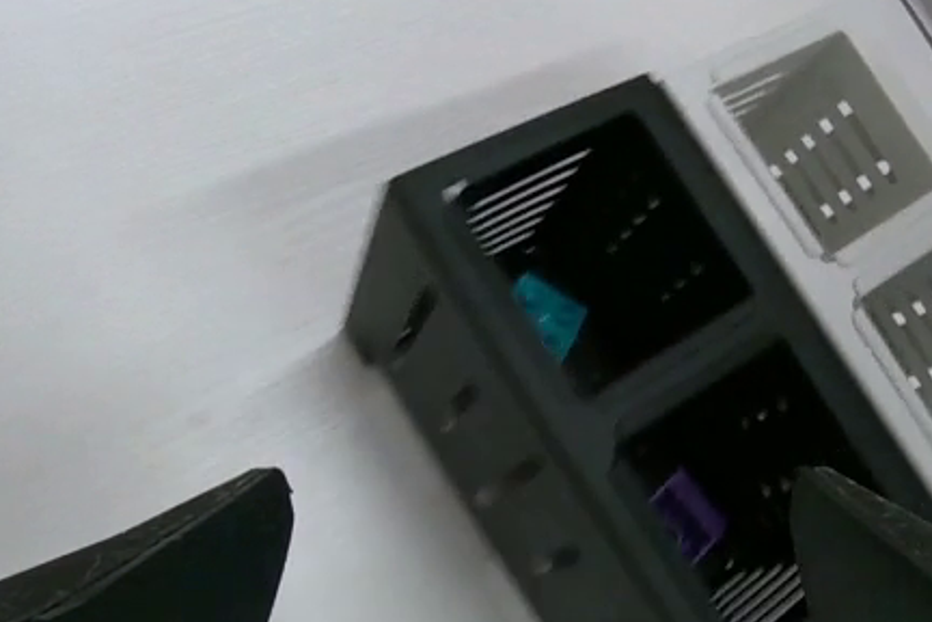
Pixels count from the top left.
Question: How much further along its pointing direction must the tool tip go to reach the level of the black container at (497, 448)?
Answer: Around 0.082 m forward.

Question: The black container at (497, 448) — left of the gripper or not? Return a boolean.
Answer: True

